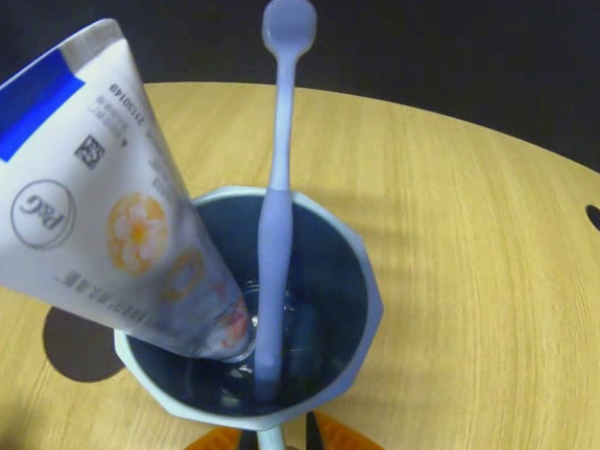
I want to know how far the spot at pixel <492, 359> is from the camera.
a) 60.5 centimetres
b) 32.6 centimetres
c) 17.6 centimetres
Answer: c) 17.6 centimetres
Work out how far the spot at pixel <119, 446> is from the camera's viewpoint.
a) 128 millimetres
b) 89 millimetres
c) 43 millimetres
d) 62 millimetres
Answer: a) 128 millimetres
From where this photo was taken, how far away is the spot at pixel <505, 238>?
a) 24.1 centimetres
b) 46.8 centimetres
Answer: a) 24.1 centimetres
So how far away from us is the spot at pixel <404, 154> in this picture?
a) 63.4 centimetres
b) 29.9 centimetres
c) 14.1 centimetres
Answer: b) 29.9 centimetres
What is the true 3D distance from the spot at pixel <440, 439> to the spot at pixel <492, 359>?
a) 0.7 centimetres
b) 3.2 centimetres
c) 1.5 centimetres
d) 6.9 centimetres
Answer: d) 6.9 centimetres
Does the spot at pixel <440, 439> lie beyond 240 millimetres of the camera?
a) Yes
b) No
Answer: b) No
